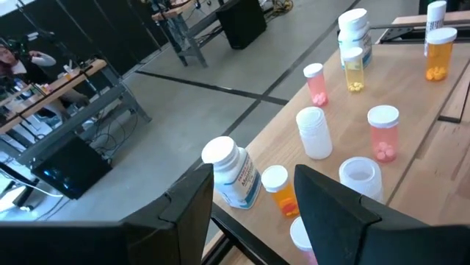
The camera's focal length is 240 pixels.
**to reach the pink bottle at x=384, y=113 do the jaws go right? True or false?**
true

**Check whether the orange vial at x=275, y=177 sits less than 20 centimetres away from the jaw tips. True or false?**
true

**Quick check: fingertips to the pink bottle at x=384, y=113, along the approach axis, how far (centimeters)? Roughly is fine.**
13 centimetres

**State the distance between the gripper fingertips and the white labelled bottle at x=237, y=177. Answer in centimeters. Roughly is fine.**
15 centimetres

